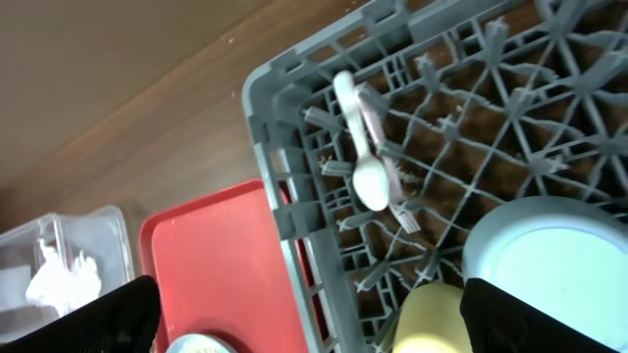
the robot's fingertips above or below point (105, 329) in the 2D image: Above.
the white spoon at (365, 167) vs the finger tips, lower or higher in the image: Higher.
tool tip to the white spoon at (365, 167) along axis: 205 mm.
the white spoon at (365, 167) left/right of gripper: Right.
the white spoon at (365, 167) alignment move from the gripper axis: 50 mm right / 46 mm down.
